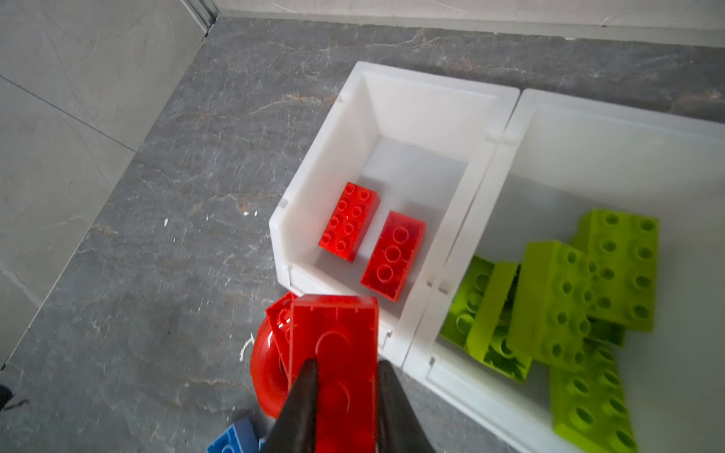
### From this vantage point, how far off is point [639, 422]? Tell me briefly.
Estimated at 0.125 metres.

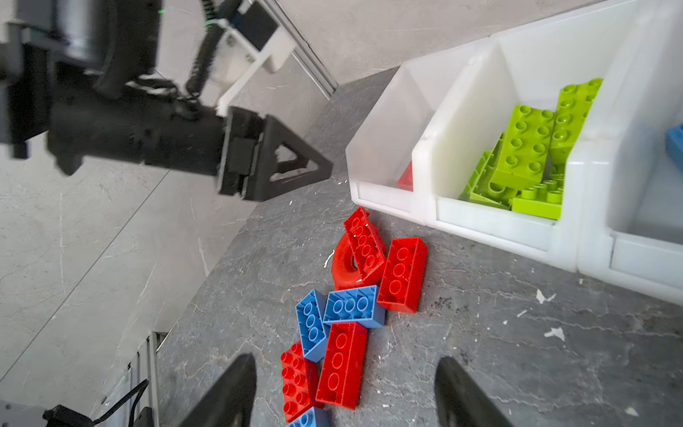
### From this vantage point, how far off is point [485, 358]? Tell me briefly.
Estimated at 0.211 metres.

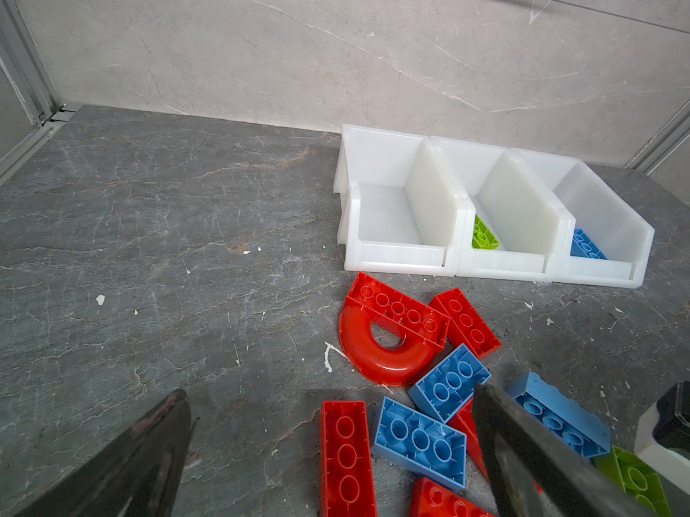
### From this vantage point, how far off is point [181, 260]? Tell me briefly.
Estimated at 0.289 metres.

